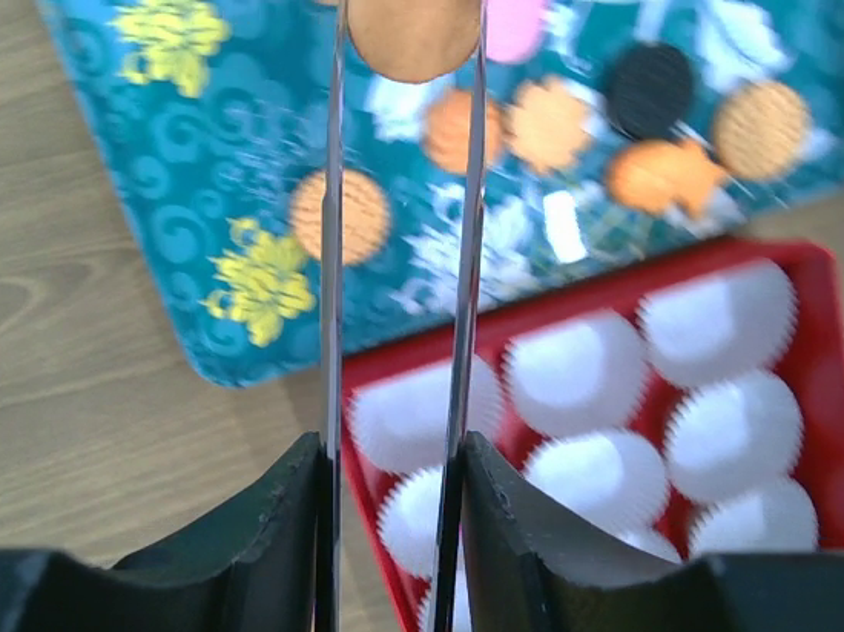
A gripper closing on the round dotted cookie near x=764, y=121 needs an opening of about 0.050 metres.
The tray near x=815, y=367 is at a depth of 0.308 metres.
